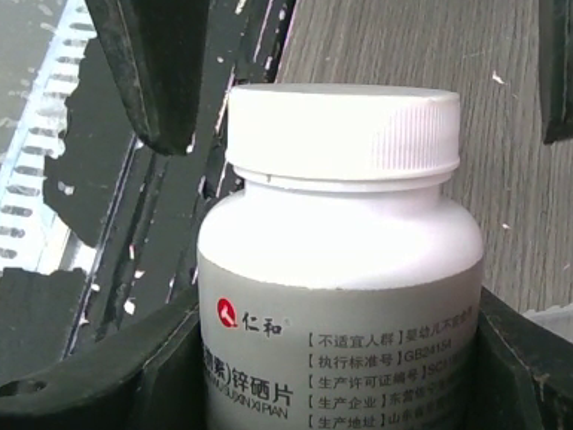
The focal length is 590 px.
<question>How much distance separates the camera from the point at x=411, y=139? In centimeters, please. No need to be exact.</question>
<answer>8 centimeters</answer>
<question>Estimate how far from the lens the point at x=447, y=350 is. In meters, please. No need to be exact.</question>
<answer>0.09 meters</answer>
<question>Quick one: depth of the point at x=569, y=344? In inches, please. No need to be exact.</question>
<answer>4 inches</answer>
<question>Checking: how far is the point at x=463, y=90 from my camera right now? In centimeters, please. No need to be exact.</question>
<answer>29 centimeters</answer>
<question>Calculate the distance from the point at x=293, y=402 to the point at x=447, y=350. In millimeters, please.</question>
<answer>25 millimeters</answer>
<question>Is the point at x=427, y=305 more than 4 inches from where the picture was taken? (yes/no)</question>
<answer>no</answer>
